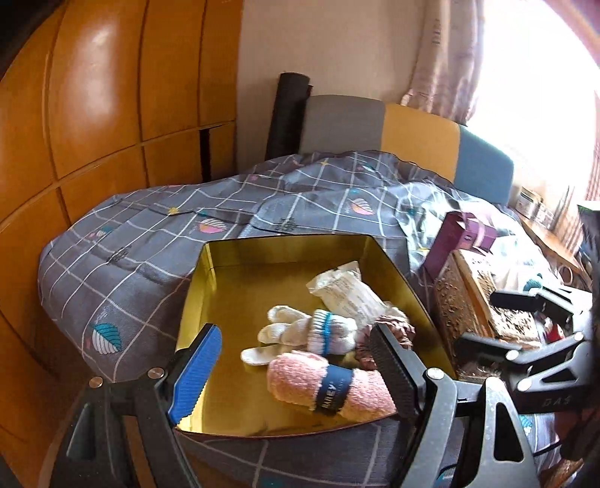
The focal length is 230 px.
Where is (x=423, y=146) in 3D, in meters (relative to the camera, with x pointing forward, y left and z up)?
(0.831, -0.588, 0.524)

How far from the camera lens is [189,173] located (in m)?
1.003

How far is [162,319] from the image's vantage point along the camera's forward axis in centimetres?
27.5

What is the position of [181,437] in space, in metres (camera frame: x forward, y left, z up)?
(0.164, 0.116, -0.180)

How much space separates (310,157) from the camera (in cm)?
95.7

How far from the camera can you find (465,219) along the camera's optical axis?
0.950 feet

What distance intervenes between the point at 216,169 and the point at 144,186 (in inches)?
19.60

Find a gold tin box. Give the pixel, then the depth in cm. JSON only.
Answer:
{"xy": [285, 240], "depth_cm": 36.0}

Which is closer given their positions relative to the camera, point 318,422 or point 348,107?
point 318,422

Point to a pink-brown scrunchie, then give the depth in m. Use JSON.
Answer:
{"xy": [403, 328], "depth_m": 0.218}

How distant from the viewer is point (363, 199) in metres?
0.575

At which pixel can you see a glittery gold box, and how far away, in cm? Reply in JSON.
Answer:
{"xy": [469, 300], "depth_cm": 21.1}

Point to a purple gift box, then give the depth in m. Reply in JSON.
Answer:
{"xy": [461, 236], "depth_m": 0.297}

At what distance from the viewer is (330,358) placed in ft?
0.809

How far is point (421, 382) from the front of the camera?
0.065 m

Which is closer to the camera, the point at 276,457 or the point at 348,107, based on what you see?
the point at 276,457

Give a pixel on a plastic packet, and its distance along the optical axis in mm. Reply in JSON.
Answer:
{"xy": [345, 292], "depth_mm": 286}

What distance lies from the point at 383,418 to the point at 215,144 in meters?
1.320

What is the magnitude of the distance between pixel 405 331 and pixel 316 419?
0.133 meters

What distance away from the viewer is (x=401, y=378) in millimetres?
72

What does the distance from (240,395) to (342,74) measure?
4.636ft

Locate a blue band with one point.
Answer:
(330, 386)
